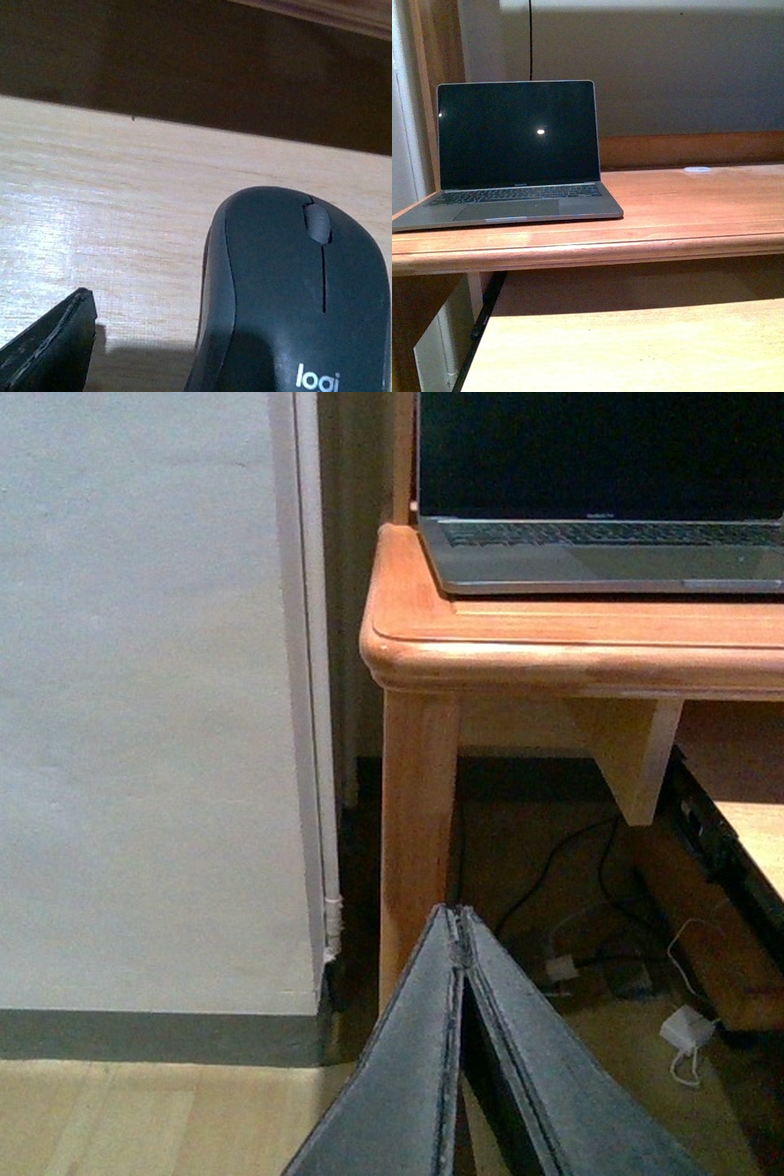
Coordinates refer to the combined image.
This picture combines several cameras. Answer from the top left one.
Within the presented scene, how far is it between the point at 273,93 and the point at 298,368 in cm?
11.6

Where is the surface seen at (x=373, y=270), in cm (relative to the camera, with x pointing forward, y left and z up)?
(12.9, -4.9, -2.1)

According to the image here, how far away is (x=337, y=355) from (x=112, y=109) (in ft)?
0.359

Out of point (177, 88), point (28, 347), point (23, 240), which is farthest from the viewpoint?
point (177, 88)

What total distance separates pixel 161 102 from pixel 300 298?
92mm

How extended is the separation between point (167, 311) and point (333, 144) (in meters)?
0.093

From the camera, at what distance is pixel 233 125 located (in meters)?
0.178

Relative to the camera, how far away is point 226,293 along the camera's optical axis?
119 mm

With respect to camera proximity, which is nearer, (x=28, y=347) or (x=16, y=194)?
(x=28, y=347)

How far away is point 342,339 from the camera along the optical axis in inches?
4.41

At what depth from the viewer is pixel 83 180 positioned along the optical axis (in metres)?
0.156

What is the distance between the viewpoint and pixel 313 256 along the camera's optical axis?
0.124 metres

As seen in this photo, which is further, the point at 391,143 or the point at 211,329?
the point at 391,143

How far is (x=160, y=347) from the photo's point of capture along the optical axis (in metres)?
0.137

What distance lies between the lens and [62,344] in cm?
8.8

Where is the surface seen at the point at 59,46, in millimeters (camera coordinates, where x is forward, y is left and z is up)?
(175, 48, 53)

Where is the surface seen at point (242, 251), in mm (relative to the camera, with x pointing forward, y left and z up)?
(124, -12, -15)

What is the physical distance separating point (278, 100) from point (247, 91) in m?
0.013

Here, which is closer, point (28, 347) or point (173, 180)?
point (28, 347)

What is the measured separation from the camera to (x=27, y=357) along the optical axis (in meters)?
0.080

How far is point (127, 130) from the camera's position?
167 mm

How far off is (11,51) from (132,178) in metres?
0.062

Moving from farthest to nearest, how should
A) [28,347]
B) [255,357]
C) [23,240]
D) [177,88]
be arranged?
[177,88] → [23,240] → [255,357] → [28,347]
